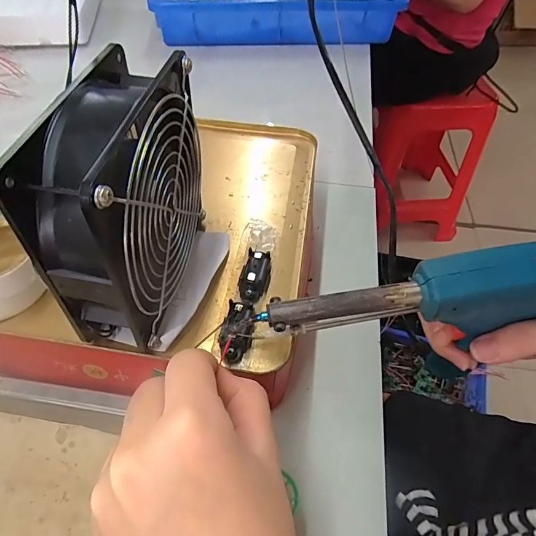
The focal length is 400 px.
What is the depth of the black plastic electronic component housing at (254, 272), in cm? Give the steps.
Edge pixels: (261, 251), (248, 302)
Physical size ≈ 3.4 cm
Size in the image = √((261 - 248)² + (302 - 251)²) = 53 px
Depth = focal length × physical size / size in the image = 400 × 3.4 / 53 = 25.7 cm
